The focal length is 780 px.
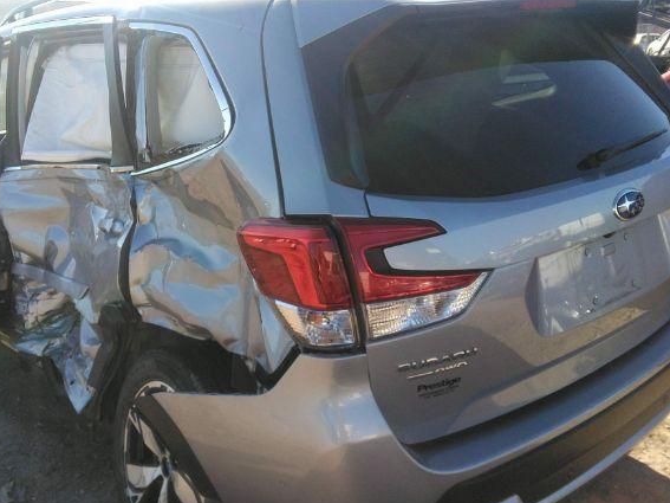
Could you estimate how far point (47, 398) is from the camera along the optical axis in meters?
3.68

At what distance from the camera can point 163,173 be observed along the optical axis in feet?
7.45

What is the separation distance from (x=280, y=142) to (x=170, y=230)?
20.5 inches

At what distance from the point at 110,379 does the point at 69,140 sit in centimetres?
91

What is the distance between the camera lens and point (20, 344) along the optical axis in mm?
3160

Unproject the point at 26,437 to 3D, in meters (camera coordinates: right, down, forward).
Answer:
(-1.43, 0.86, 3.50)

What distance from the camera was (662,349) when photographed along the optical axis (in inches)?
95.6

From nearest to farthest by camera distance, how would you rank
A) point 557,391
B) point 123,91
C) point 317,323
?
1. point 317,323
2. point 557,391
3. point 123,91

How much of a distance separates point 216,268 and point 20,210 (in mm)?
1430

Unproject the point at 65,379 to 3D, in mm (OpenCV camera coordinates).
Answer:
(-1020, 483, 2871)

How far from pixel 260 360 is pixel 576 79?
132cm

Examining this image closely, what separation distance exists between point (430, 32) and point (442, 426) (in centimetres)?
101

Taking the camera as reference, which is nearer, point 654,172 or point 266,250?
point 266,250

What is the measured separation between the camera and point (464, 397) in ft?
6.28

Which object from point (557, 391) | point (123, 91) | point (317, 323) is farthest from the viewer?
point (123, 91)

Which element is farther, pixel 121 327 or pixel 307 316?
pixel 121 327

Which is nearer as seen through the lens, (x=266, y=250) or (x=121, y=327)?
(x=266, y=250)

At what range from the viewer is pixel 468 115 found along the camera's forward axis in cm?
209

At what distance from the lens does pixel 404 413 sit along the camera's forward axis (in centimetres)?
183

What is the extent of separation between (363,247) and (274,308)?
0.26m

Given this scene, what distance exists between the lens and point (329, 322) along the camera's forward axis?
1778 millimetres

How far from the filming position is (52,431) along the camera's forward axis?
11.6 ft

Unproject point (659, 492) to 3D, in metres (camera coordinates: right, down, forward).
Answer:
(1.19, 0.89, 2.92)
